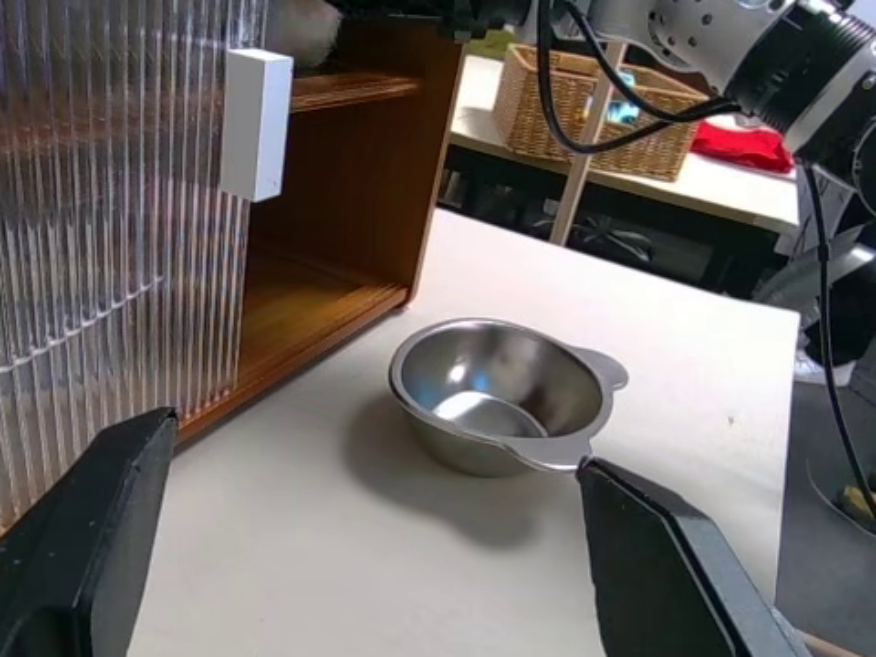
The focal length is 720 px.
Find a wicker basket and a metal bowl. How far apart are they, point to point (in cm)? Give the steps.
Wicker basket: at (656, 157), depth ≈ 107.1 cm
Metal bowl: at (506, 400), depth ≈ 44.1 cm
Difference in the image plane ≈ 52.4 cm
Depth difference = 107.1 − 44.1 = 63.0 cm
Total distance = √(difference in the image plane² + depth difference²) = √(52.4² + 63.0²) = 81.9 cm
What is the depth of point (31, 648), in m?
0.068
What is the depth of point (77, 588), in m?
0.069
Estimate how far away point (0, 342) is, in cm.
24.2
